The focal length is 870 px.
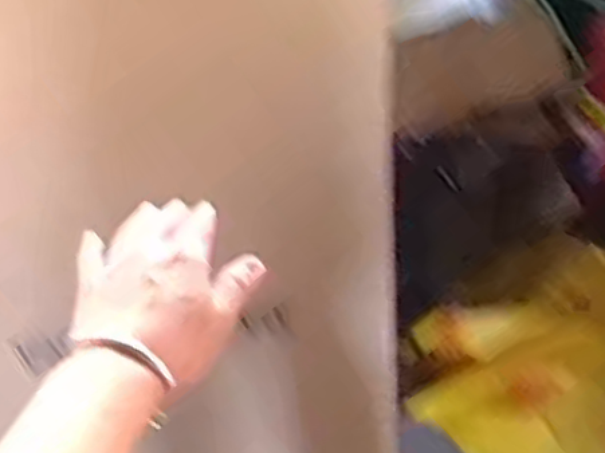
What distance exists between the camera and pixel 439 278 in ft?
5.022

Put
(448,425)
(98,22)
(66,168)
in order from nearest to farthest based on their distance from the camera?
1. (98,22)
2. (66,168)
3. (448,425)

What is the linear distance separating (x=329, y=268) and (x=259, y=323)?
0.393 feet

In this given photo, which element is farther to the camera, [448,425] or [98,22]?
[448,425]

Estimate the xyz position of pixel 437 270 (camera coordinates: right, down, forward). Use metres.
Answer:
(0.237, 0.077, 1.521)

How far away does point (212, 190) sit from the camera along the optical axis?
3.346 ft

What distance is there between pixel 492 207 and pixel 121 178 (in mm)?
653

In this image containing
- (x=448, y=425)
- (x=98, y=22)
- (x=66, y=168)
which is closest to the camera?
(x=98, y=22)

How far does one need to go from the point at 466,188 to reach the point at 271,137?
20.23 inches

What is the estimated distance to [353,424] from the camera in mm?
1239

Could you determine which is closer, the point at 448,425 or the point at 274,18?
the point at 274,18

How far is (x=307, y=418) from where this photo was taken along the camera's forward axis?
120.6 centimetres

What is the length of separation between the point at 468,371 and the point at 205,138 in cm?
57.3

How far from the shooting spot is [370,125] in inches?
40.45

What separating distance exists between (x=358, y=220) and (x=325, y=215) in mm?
45

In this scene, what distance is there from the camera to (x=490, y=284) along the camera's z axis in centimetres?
152.3

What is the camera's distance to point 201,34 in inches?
35.85

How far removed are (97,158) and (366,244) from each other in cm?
33.7

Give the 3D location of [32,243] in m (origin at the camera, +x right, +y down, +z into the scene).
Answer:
(-0.319, 0.021, 1.044)

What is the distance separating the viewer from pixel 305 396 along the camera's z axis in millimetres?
1185

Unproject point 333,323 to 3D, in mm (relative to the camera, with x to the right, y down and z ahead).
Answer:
(41, 127, 1134)

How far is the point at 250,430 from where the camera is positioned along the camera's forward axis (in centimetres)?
119.6
